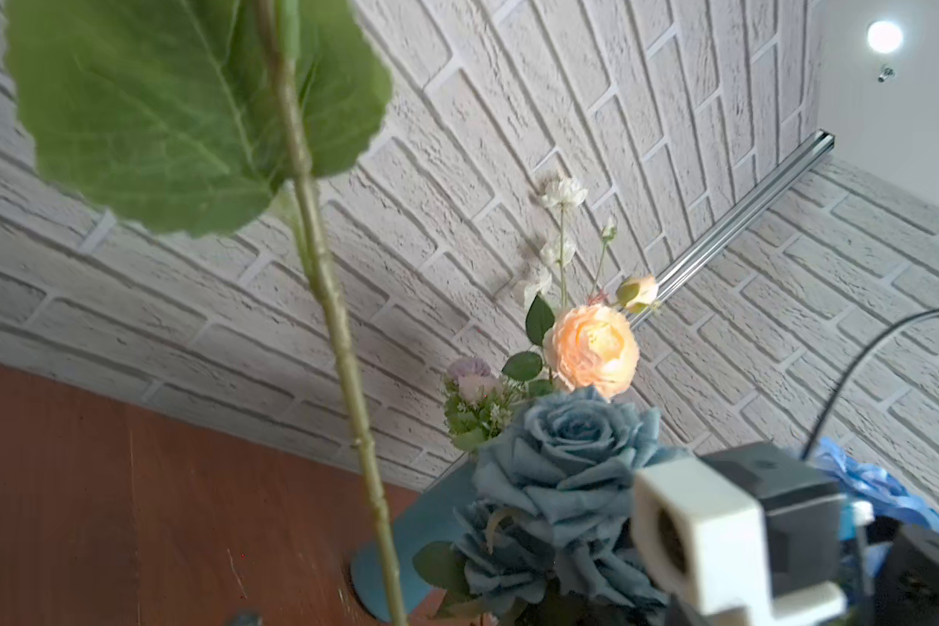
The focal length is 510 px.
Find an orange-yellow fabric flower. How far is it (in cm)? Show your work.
Position in the image: (591, 348)
Edge pixels: (545, 338), (637, 357)
Apparent span = sqrt((637 - 545)^2 + (357 - 338)^2) = 94 px
Actual span: about 7.6 cm
Depth = focal length * actual span / apparent span = 510 * 7.6 / 94 = 41.2 cm
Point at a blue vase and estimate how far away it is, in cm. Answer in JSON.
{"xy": [425, 523], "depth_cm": 61.5}
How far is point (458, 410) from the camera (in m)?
0.61
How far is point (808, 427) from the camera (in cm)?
76.0
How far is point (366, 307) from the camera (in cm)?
67.4
